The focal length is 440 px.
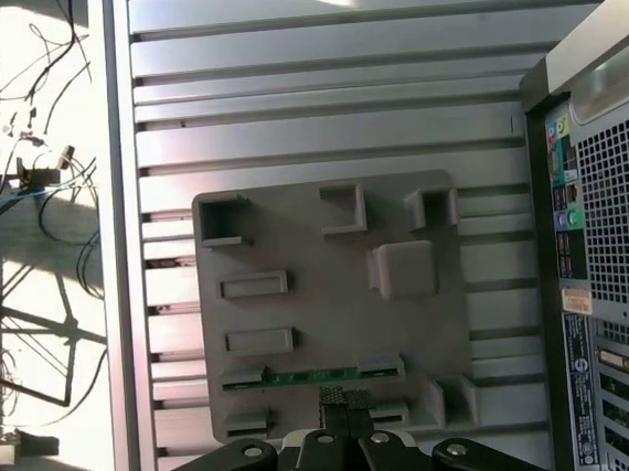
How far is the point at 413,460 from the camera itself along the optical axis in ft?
0.33

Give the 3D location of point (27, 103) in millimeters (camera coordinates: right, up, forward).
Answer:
(-817, 377, 1239)

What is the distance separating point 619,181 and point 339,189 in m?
0.18

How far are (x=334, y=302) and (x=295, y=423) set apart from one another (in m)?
0.10

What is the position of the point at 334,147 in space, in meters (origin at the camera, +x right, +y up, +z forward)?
(0.017, 0.075, 0.371)

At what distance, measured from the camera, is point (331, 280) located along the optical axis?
0.36 metres

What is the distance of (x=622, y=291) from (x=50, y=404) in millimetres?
1383

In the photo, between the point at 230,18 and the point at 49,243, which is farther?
the point at 49,243

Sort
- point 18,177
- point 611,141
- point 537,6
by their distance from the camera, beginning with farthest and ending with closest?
point 18,177
point 537,6
point 611,141

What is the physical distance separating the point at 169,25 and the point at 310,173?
0.18 metres

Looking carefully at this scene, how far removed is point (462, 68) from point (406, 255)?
227 millimetres

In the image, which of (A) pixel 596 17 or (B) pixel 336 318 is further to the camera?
(B) pixel 336 318

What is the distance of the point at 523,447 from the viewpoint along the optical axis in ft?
1.16

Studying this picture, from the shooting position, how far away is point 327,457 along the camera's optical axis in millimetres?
100

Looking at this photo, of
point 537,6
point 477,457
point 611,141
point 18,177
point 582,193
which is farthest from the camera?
point 18,177

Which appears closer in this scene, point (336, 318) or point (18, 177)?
point (336, 318)

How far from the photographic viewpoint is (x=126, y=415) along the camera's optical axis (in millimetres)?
366

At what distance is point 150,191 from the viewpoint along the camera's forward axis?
0.38 m

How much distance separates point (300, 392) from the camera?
1.160ft

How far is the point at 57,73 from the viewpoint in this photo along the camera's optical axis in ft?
4.09

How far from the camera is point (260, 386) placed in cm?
33.4

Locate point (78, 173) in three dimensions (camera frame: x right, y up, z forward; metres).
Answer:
(-0.663, 0.174, 1.229)

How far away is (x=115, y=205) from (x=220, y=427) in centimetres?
20.7
